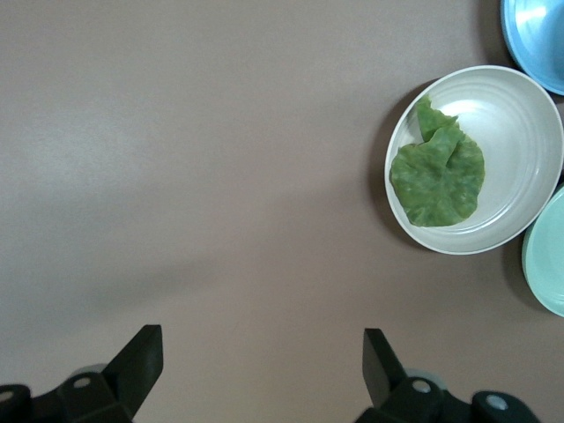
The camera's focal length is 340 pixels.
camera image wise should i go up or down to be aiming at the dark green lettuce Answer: Shift up, then it points at the dark green lettuce.
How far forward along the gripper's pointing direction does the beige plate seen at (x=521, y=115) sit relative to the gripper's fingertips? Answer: Still 0.213m.
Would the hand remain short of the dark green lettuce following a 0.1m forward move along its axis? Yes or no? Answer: Yes.
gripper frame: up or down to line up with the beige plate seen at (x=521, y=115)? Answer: In the gripper's own frame, the vertical direction toward the beige plate seen at (x=521, y=115) is up.
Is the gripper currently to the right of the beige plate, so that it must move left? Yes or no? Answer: No.
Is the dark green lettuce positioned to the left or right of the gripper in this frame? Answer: My answer: right.
